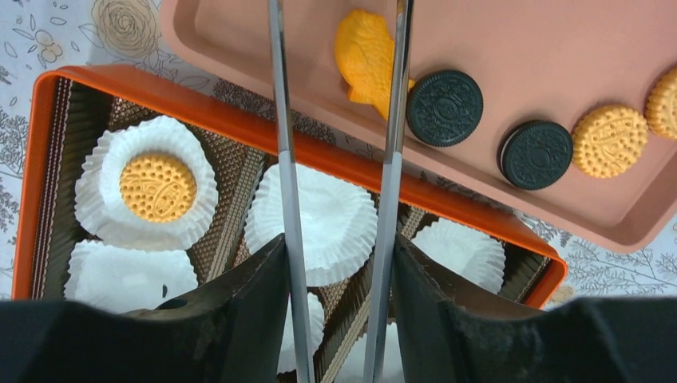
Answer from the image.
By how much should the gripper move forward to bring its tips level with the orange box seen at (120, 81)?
Counting only the direction the gripper points, the orange box seen at (120, 81) is ahead of the jaw tips by 7.6 cm.
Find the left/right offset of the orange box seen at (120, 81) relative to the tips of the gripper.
The left/right displacement of the orange box seen at (120, 81) relative to the tool tip is 11.3 cm to the left.
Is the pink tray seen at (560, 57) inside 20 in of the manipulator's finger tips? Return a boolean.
True
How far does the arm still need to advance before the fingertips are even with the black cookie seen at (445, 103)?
The forward distance from the fingertips along the gripper's pointing direction to the black cookie seen at (445, 103) is 9.1 cm.
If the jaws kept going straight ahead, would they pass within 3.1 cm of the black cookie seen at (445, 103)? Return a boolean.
False
